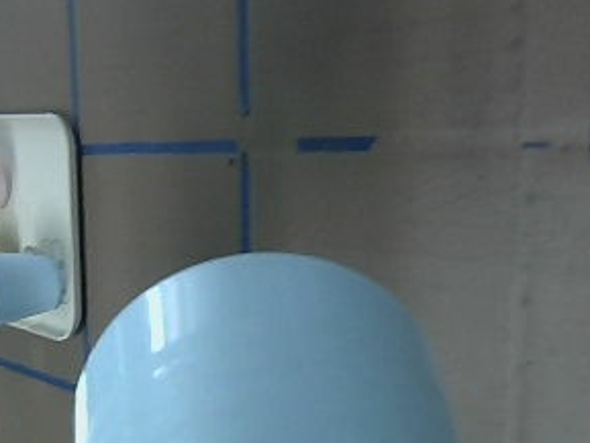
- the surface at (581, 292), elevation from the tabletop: 0.0 centimetres
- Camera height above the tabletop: 47.1 centimetres
